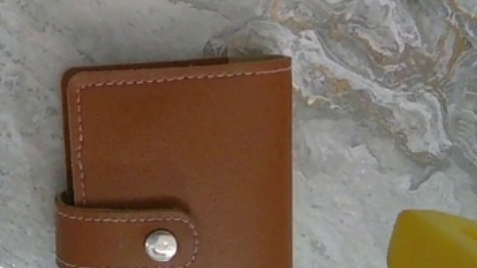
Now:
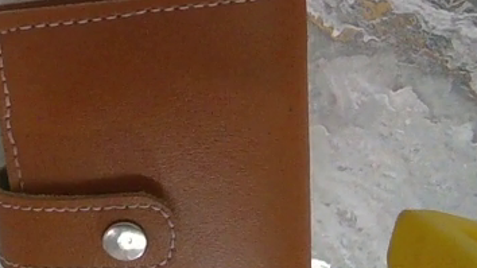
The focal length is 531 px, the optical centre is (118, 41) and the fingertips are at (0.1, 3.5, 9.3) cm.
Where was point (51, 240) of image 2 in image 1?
[104, 244]
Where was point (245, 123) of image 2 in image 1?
[249, 162]
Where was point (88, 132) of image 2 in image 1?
[137, 163]
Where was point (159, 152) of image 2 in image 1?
[188, 180]
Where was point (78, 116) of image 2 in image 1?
[131, 150]
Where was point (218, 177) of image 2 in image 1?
[229, 201]
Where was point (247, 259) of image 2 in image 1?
[249, 266]
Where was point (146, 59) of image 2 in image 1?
[181, 112]
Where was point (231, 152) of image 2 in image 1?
[238, 183]
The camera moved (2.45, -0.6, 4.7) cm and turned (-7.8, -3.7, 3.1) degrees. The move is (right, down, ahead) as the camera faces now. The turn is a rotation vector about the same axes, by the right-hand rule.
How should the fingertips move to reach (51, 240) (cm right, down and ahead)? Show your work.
Match in image 1: (104, 244)
Lens distortion: small
Without the rotation = (104, 244) rotated by (7.8, 3.7, -3.1) degrees = (147, 164)
Parallax in x = 147 - 51 = 96 px
Pixels from centre = 147 - 118 = 29 px
Depth = (focal length * move right - pixels from centre * move ahead) / parallax = (531 * 2.45 - 29 * 4.7) / 96 = (1300.95 - 136.3) / 96 = 1164.65 / 96 = 12.1 cm
Right of the camera = (x - centre x) * depth / focal length = (51 - 118) * 12.1 / 531 = -1.5 cm
Down from the camera = (y - centre y) * depth / focal length = (240 - 41) * 12.1 / 531 = 4.5 cm
From the fingertips = (right, down, depth) - fingertips = (-1.5, 4.5, 12.1) - (0.1, 3.5, 9.3) = (-1.6, 1.0, 2.8) cm
Would closing now pinch that exact spot? no
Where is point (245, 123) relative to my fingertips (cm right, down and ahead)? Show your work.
Match in image 1: (249, 162)
Lens distortion: small
Without the rotation = (249, 162) rotated by (7.8, 3.7, -3.1) degrees = (287, 81)
Parallax in x = 287 - 245 = 42 px
Pixels from centre = 287 - 118 = 169 px
Depth = (focal length * move right - pixels from centre * move ahead) / parallax = (531 * 2.45 - 169 * 4.7) / 42 = (1300.95 - 794.3) / 42 = 506.65 / 42 = 12.1 cm
Right of the camera = (x - centre x) * depth / focal length = (245 - 118) * 12.1 / 531 = 2.9 cm
Down from the camera = (y - centre y) * depth / focal length = (123 - 41) * 12.1 / 531 = 1.9 cm
From the fingertips = (right, down, depth) - fingertips = (2.9, 1.9, 12.1) - (0.1, 3.5, 9.3) = (2.8, -1.6, 2.8) cm
Would closing now pinch that exact spot? no
